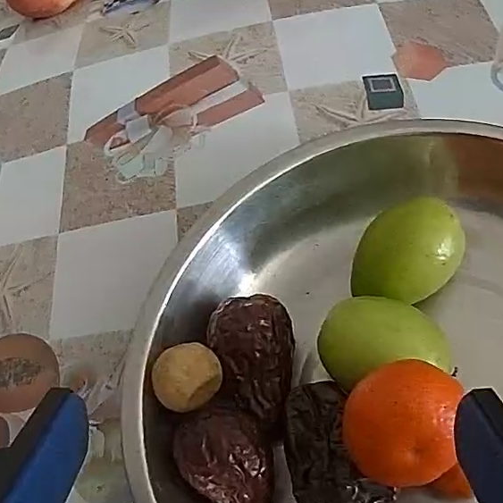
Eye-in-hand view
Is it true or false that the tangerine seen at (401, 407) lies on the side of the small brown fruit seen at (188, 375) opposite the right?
false

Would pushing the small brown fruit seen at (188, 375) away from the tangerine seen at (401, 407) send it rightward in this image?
no

